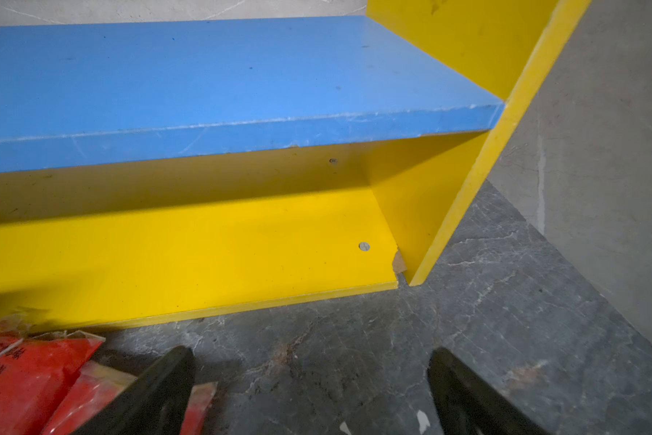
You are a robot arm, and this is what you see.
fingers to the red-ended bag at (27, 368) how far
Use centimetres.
17.2

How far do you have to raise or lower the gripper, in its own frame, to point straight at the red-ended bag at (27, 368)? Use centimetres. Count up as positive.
-4.8

